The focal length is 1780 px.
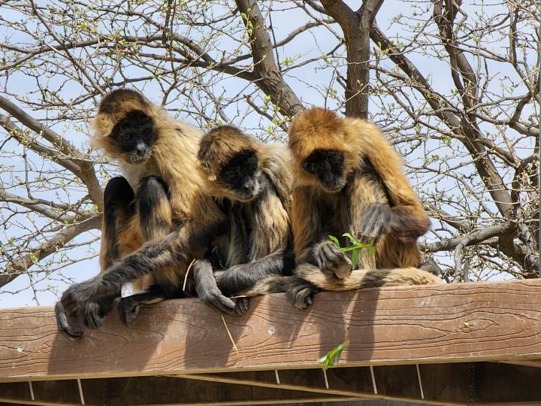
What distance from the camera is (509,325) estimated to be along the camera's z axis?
21.5 ft

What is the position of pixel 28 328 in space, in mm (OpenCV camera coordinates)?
(-1098, 570, 8051)

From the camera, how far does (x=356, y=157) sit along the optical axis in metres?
8.69

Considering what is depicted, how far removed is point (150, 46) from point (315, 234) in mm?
8212

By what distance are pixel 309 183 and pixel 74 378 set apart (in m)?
1.54

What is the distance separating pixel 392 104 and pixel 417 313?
9.85 metres

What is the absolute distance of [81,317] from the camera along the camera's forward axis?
8118 millimetres

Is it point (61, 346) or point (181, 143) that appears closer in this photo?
point (61, 346)

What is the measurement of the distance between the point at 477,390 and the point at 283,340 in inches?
50.1

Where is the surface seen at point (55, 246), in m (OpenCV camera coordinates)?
(-2.23, 0.45, 18.41)

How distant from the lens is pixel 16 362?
793 cm

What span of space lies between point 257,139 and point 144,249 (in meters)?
1.32

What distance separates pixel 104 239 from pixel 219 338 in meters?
2.68

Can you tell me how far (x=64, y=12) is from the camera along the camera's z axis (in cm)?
1718

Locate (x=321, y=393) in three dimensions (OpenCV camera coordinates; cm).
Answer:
(25, 95, 893)

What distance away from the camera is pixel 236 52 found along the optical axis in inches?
653

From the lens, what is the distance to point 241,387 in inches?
355

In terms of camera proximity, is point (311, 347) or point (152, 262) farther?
point (152, 262)

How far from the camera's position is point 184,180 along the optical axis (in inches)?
381

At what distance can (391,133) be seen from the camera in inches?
641

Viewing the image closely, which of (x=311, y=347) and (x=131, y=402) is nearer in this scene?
(x=311, y=347)
